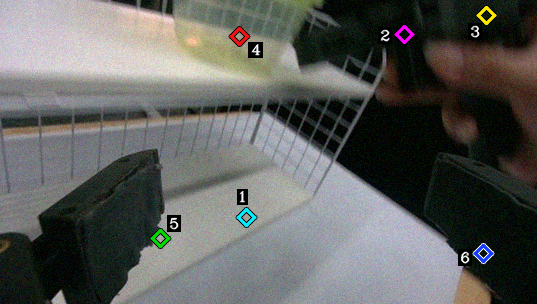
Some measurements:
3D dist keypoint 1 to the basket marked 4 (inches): 8.9
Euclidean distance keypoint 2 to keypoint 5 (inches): 10.6
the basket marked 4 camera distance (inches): 7.3
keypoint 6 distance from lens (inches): 2.8
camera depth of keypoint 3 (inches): 5.4
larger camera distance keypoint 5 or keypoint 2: keypoint 5
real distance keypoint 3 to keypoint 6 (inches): 5.0
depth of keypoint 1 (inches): 13.6
